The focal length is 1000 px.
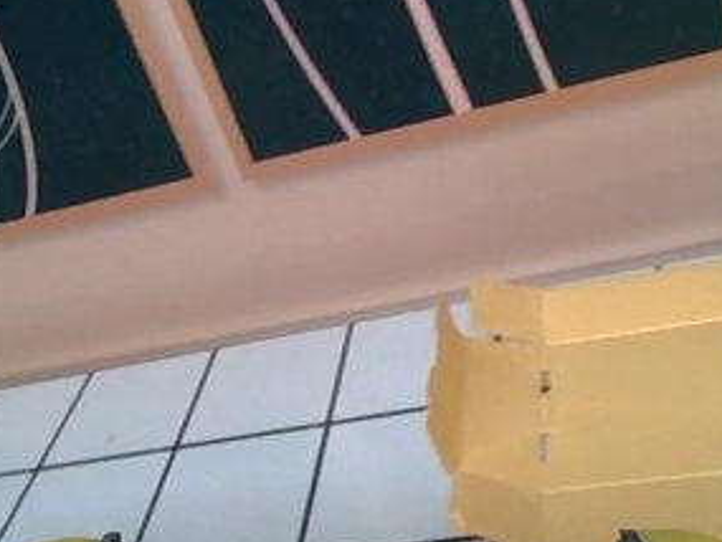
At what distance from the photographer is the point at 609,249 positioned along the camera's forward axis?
2.163 feet

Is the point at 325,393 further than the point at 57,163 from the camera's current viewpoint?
No

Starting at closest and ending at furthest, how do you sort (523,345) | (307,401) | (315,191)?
(523,345) → (307,401) → (315,191)

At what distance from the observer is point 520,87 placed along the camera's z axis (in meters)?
0.608

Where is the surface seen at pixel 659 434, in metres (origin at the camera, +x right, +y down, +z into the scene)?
(0.145, 0.079, 0.493)

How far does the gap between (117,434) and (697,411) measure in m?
0.359

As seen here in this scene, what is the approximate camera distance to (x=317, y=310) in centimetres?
71.1

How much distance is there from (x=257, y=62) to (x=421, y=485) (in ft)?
0.910

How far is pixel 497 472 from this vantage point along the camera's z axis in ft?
1.637

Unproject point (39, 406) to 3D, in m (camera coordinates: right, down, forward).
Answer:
(-0.227, 0.095, 0.709)

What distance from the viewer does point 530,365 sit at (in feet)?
1.817

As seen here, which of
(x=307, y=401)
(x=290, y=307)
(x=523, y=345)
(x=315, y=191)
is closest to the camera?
(x=523, y=345)

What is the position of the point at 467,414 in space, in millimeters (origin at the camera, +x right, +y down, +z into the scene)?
(55, 74, 523)

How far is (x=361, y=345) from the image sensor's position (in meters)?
0.646

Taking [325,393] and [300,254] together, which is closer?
[325,393]

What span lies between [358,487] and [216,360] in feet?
0.611

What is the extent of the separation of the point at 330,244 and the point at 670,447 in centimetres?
28.2

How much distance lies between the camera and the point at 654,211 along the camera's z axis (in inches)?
25.19

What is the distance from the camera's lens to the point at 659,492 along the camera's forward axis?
1.529 feet

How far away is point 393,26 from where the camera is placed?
0.597 meters

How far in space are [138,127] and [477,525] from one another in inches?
13.81

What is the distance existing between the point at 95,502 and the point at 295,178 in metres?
0.238
